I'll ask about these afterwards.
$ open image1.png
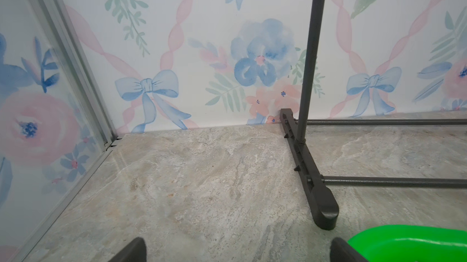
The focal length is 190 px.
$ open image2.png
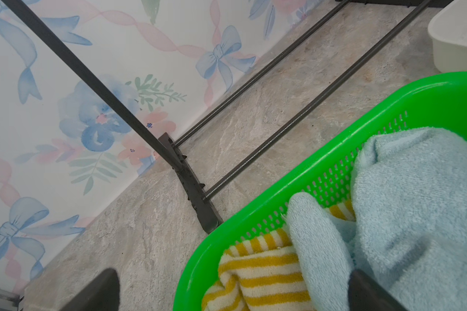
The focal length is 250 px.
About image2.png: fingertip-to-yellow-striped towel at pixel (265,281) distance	157 mm
